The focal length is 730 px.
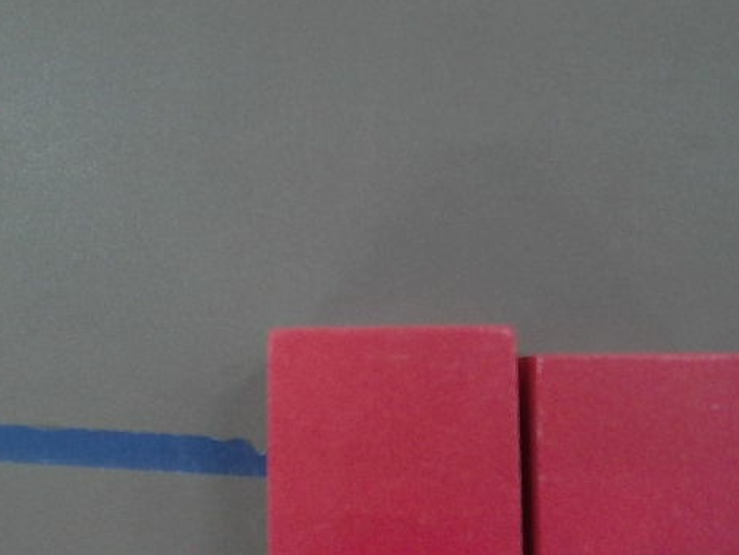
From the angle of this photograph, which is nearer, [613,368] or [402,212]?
[613,368]

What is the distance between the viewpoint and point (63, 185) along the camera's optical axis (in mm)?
202

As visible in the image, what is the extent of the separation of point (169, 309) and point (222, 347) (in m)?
0.018

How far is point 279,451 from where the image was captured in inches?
5.75

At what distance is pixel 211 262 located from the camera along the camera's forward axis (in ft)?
0.654

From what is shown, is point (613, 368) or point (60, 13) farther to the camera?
point (60, 13)

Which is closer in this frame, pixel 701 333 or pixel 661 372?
pixel 661 372

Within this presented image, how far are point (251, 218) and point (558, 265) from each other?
0.084m

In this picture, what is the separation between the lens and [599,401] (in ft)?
0.479

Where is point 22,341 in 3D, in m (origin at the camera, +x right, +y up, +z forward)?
(-0.094, -0.017, 0.197)

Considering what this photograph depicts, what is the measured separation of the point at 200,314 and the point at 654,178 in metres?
0.129

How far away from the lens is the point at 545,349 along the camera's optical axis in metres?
0.196

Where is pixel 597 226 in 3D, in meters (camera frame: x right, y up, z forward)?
(0.062, 0.014, 0.200)

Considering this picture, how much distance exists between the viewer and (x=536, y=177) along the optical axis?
202mm

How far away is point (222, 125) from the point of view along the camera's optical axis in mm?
204

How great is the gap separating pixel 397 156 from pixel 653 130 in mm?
70

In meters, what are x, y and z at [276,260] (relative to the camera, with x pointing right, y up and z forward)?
(-0.025, 0.004, 0.199)

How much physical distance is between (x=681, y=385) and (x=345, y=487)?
2.76 inches

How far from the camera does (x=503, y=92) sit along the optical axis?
20.4 centimetres

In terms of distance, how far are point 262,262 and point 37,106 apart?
0.077 meters

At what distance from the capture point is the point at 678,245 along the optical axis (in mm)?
199
